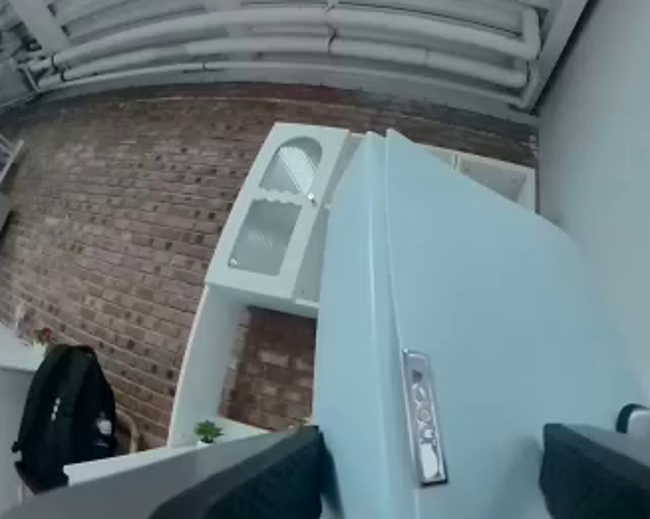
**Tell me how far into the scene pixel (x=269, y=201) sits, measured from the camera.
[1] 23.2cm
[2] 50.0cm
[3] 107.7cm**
[3] 107.7cm

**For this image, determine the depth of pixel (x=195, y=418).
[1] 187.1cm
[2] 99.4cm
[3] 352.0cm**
[2] 99.4cm

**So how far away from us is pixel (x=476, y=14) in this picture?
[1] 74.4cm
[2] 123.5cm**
[2] 123.5cm

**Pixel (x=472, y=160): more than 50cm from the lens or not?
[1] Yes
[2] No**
[1] Yes

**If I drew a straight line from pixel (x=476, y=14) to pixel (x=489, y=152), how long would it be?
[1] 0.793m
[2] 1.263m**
[1] 0.793m

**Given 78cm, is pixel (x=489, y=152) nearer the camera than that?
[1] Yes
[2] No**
[2] No

